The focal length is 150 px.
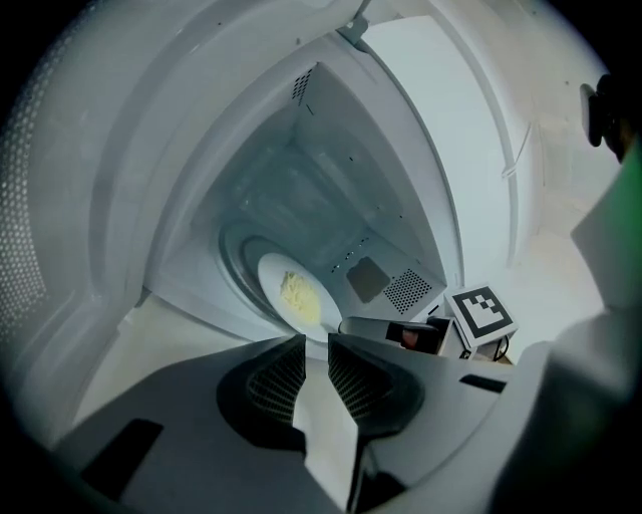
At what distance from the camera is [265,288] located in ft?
0.519

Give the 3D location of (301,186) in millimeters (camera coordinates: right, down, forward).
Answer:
(-41, -166, 320)

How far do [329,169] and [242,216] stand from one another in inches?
7.80

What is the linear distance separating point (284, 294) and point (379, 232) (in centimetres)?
26.6

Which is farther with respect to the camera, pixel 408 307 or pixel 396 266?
pixel 396 266

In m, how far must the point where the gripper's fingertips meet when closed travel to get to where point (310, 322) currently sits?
0.085

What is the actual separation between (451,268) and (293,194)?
0.327 metres

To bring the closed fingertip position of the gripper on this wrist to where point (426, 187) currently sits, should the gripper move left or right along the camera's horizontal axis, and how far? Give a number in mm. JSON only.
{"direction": "right", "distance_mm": 78}

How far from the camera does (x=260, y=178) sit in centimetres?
28.4

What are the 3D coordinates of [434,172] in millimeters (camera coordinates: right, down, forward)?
(91, -70, 94)

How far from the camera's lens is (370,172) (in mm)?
180

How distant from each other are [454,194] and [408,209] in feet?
0.151

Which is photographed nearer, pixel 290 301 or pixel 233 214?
pixel 290 301

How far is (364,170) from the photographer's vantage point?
0.617 ft

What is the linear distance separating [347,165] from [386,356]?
250mm

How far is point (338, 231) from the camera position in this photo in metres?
0.393

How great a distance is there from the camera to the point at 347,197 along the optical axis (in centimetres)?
32.5

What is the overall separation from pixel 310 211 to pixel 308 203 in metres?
0.020

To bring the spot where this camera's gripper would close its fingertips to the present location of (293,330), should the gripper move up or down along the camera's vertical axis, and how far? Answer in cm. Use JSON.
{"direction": "down", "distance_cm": 2.9}

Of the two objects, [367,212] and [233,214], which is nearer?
[233,214]

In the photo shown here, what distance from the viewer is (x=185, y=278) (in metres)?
0.112

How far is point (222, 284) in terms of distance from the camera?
137 mm

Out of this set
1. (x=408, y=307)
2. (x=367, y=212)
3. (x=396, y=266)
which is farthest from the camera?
(x=367, y=212)

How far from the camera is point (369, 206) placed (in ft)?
0.993

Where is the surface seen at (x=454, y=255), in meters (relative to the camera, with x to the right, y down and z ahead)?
(0.167, -0.005, 0.151)

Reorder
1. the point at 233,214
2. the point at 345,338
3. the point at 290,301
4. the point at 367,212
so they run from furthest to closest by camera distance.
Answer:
the point at 367,212 → the point at 233,214 → the point at 290,301 → the point at 345,338

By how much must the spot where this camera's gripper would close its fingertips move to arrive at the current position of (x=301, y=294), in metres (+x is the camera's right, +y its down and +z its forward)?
(-0.033, -0.005, 0.098)
